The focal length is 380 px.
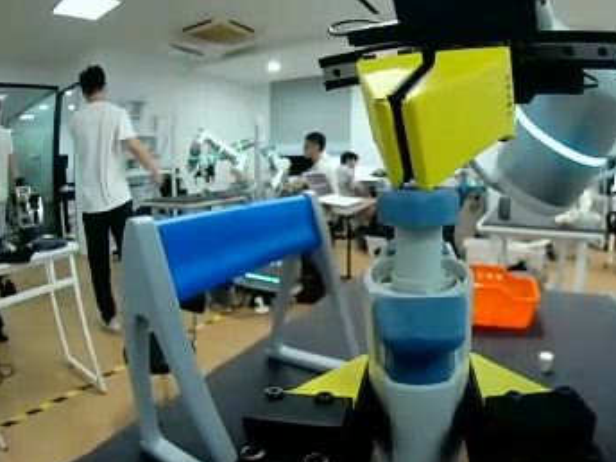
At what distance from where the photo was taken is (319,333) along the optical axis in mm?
693

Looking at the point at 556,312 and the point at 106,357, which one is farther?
the point at 106,357

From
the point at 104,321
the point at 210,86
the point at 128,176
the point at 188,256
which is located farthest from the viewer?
the point at 210,86

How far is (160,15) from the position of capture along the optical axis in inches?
129.36

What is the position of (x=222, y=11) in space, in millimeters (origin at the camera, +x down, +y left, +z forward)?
(-2150, 1003, 3353)

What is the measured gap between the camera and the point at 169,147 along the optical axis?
5066 millimetres

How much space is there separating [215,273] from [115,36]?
462.8 cm

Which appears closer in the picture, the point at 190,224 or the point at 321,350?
the point at 190,224

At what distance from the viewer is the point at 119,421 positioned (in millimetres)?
1459

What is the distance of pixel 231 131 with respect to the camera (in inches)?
241.06

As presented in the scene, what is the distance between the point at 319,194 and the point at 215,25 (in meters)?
2.422

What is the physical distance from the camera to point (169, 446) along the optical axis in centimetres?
37.2

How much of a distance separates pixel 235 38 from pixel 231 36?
79 mm

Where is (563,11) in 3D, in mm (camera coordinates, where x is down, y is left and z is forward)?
(-2111, -2245, 2531)

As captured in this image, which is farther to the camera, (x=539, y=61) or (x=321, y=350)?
(x=321, y=350)

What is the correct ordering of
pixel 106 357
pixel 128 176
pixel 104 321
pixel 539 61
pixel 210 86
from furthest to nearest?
pixel 210 86 > pixel 128 176 > pixel 104 321 > pixel 106 357 > pixel 539 61

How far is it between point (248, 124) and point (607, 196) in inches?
228.86

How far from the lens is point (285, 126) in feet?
20.456

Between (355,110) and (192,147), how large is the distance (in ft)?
11.136

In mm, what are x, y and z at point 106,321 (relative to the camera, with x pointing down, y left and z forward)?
(631, 1489, 2414)

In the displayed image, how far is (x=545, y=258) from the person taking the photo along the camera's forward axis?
2.847 metres

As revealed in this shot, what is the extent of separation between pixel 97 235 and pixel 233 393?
217.5 cm

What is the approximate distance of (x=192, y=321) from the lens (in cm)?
260.7
